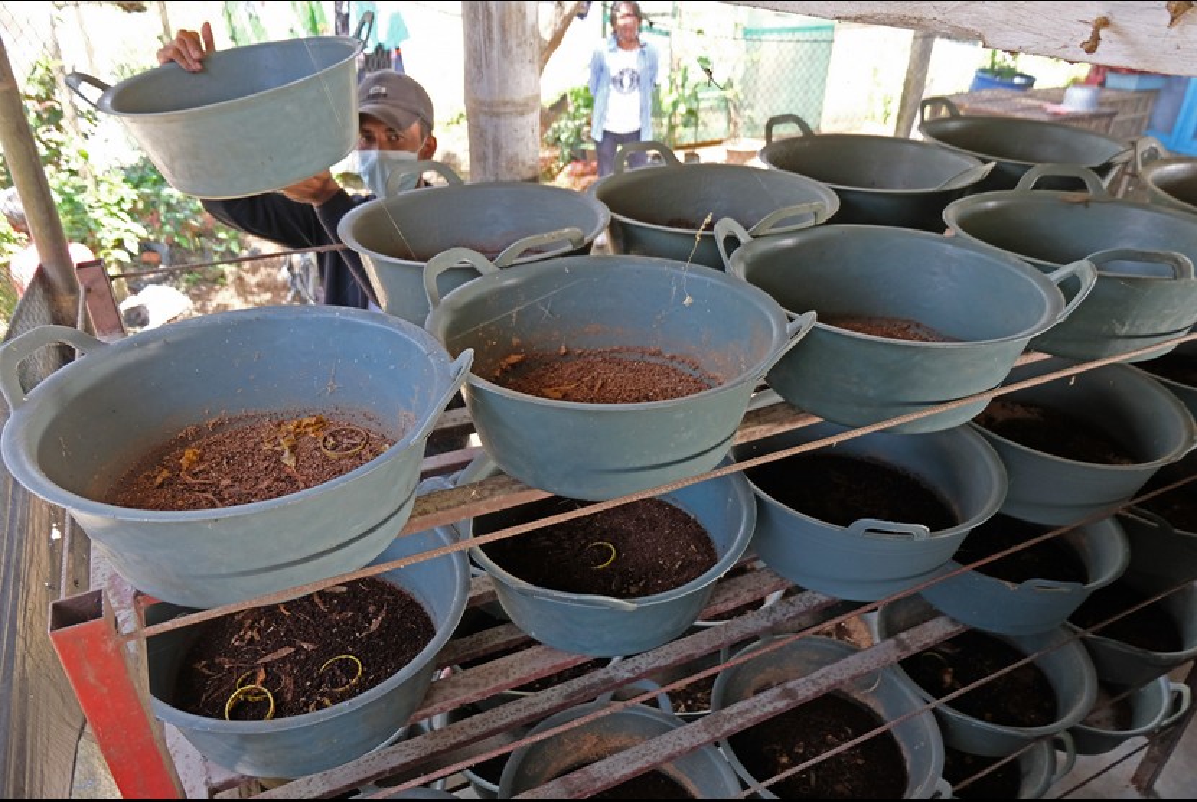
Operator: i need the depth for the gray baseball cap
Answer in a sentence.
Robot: That's 7.8ft.
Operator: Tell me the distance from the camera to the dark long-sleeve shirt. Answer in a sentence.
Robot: It's about 8.1ft away.
